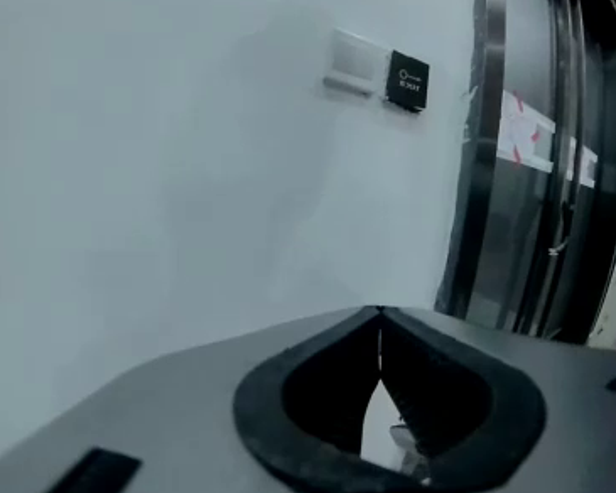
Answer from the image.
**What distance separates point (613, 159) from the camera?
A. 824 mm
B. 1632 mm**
A

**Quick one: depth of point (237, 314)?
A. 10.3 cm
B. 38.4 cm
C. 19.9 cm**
B

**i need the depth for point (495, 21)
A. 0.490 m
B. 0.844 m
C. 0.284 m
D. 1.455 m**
C

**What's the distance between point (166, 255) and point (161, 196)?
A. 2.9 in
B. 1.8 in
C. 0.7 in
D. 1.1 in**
A

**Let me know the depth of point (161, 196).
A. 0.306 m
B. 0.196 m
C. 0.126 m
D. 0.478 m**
A

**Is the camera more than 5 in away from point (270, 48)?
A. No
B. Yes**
B

